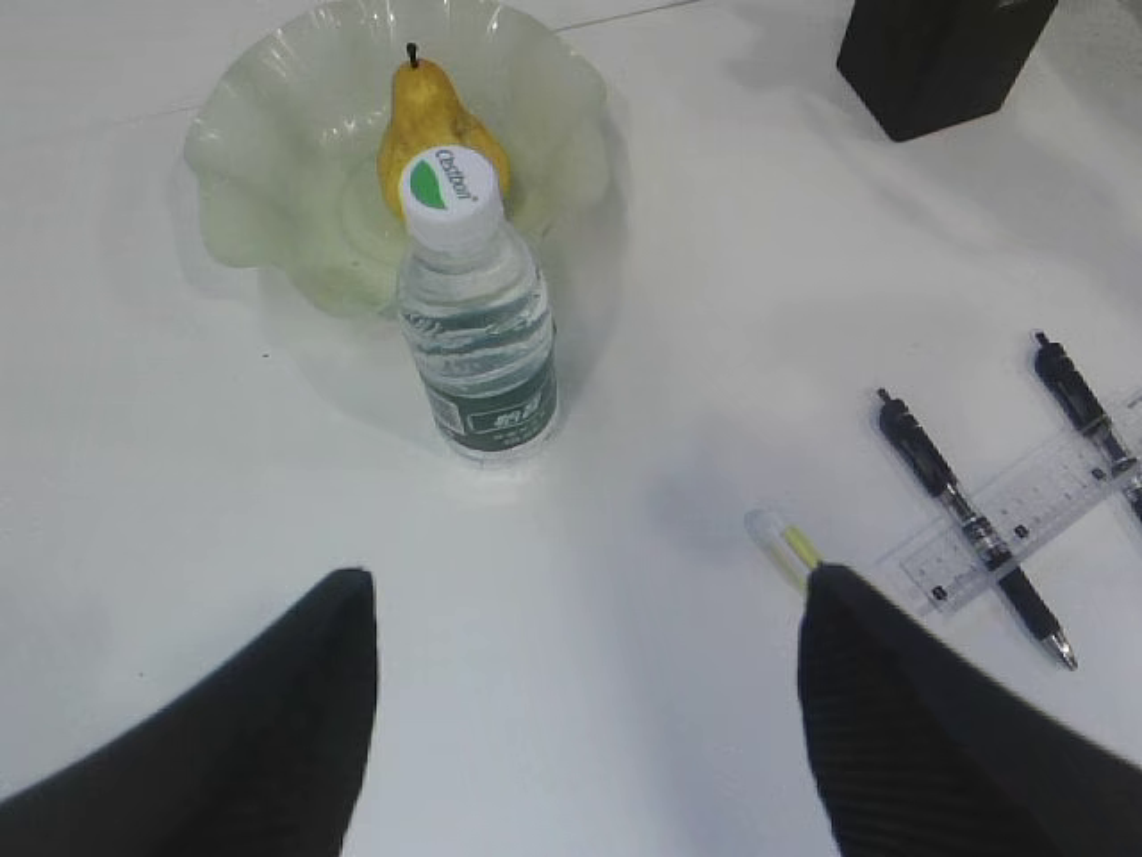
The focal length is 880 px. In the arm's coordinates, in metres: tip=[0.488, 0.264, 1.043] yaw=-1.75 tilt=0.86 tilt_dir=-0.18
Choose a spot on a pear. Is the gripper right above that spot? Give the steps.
Pear: at (434, 129)
Spot straight below the gripper: (574, 791)
Error right in the picture ≈ -0.073 m
Error up in the picture ≈ 0.292 m
Picture right, in the arm's axes = (cos(yaw), sin(yaw)) = (cos(-1.75), sin(-1.75)) = (-0.178, -0.984)
Picture up, in the arm's axes = (-sin(yaw), cos(yaw)) = (0.984, -0.178)
Move = error right · picture right + error up · picture up = -0.073 · (-0.178, -0.984) + 0.292 · (0.984, -0.178) = (0.300, 0.020) m
New position = tip + move = (0.488, 0.264) + (0.300, 0.020) = (0.788, 0.284) m
Distance to move = √(0.300² + 0.020²) = 0.301 m
Lined up (within 0.02 m)? 0.301 ≥ 0.02, so no
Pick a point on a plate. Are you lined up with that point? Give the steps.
Plate: at (250, 172)
Spot straight below the gripper: (574, 791)
Error right in the picture ≈ -0.175 m
Error up in the picture ≈ 0.295 m
Picture right, in the arm's axes = (cos(yaw), sin(yaw)) = (cos(-1.75), sin(-1.75)) = (-0.178, -0.984)
Picture up, in the arm's axes = (-sin(yaw), cos(yaw)) = (0.984, -0.178)
Move = error right · picture right + error up · picture up = -0.175 · (-0.178, -0.984) + 0.295 · (0.984, -0.178) = (0.321, 0.120) m
New position = tip + move = (0.488, 0.264) + (0.321, 0.120) = (0.809, 0.384) m
Distance to move = √(0.321² + 0.120²) = 0.343 m
Lined up (within 0.02 m)? 0.343 ≥ 0.02, so no
